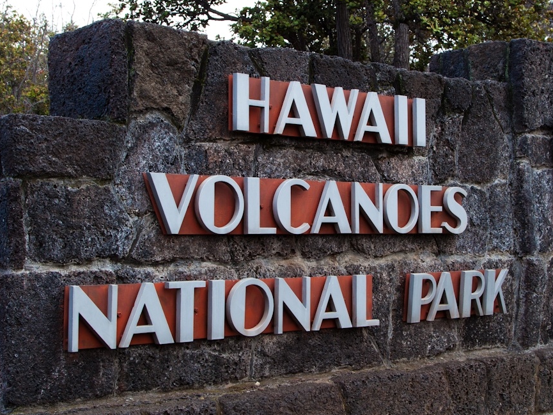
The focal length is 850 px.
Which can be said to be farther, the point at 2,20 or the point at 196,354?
the point at 2,20

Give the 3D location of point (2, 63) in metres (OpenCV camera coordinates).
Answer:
(-4.52, -2.38, 14.18)

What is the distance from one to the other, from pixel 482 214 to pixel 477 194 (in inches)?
4.4

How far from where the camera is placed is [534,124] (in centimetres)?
457

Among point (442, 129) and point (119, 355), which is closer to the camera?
point (119, 355)

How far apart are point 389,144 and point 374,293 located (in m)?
0.69

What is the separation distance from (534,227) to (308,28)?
8310mm

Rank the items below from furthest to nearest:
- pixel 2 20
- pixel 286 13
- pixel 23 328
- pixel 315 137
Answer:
1. pixel 2 20
2. pixel 286 13
3. pixel 315 137
4. pixel 23 328

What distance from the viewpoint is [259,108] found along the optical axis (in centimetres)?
347

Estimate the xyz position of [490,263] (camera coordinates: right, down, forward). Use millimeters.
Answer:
(1114, 292, 4396)

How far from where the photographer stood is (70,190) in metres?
3.01

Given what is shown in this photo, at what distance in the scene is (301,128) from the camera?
360 centimetres

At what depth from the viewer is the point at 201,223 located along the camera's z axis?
3.30 meters

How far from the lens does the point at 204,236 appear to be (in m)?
3.34

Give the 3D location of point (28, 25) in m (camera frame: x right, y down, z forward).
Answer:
(-4.50, -3.32, 15.58)

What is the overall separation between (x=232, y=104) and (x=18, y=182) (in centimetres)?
92

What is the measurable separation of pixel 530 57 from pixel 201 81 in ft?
6.99

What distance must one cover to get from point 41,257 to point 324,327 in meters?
1.31

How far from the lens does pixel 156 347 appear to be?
10.5ft

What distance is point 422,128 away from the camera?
4.06 m

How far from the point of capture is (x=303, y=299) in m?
3.58

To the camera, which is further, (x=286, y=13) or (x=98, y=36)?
(x=286, y=13)

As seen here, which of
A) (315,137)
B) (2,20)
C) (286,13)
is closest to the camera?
(315,137)
